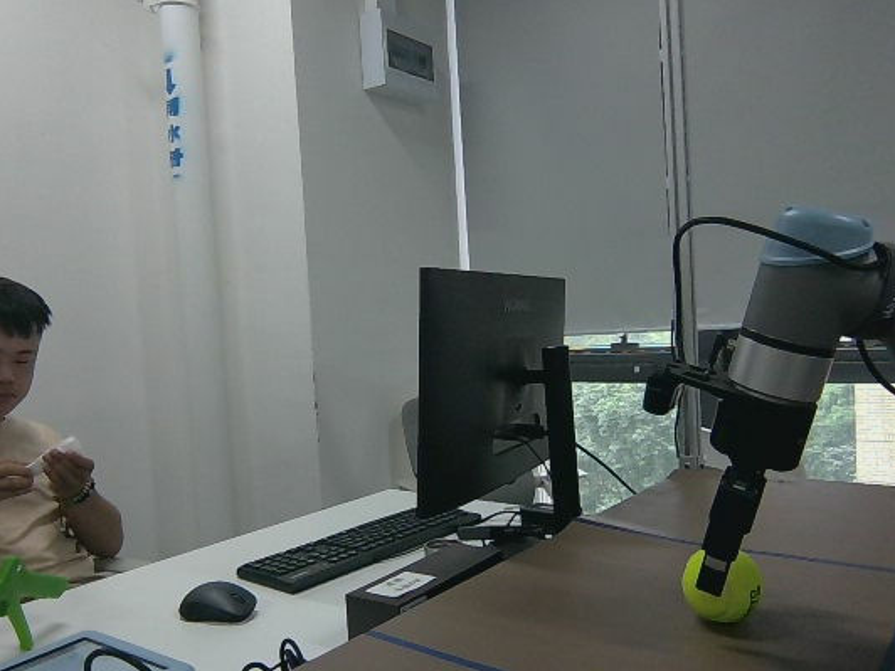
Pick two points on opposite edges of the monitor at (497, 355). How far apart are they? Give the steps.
True size ≈ 31.4 cm
Opposite edges: (497, 273), (497, 488)
Size in the image = 488 − 273 = 215 px
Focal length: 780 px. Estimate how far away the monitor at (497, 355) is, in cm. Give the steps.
Distance = focal length × true size ÷ size in the image = 780 × 31.4 ÷ 215 = 113.9 cm
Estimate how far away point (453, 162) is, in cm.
294.8
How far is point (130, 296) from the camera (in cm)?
257.2
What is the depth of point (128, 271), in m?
2.567
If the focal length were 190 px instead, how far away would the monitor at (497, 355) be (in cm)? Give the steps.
Distance = focal length × true size ÷ size in the image = 190 × 31.4 ÷ 215 = 27.7 cm
